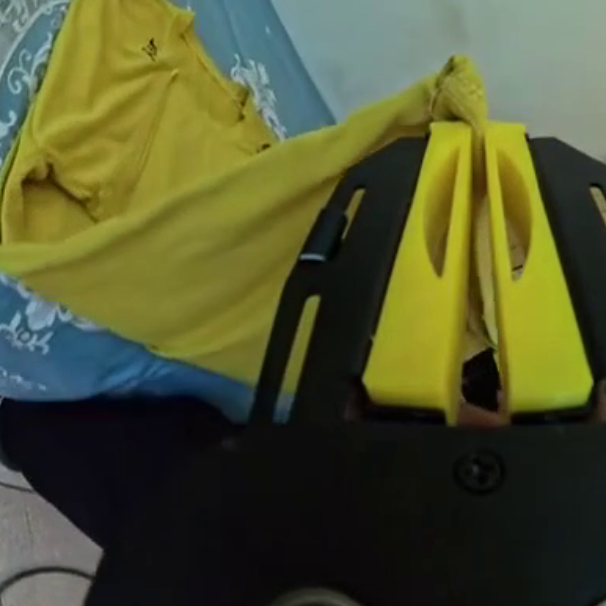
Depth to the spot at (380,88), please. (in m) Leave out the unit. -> 1.64
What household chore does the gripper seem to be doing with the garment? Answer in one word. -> Folding
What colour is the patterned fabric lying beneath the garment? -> The patterned fabric is blue with white designs.
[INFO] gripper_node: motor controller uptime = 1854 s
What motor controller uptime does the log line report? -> The log line reports an uptime of 1854 s.
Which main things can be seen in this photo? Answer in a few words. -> Gripper, garment, patterned fabric, pale wall, cable
